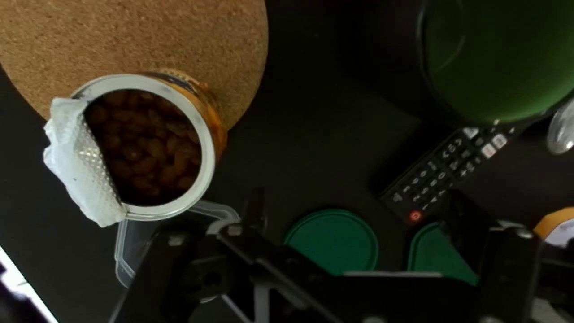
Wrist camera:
distance from point (297, 165) to the remote at (444, 172), in centimetres?
Answer: 11.5
Need depth of point (386, 58) from the camera. Use centimetres.
Answer: 17.3
What's the as-the-crow-flies distance from point (45, 111) to the green lid at (333, 240), in centimetres?
Answer: 24.9
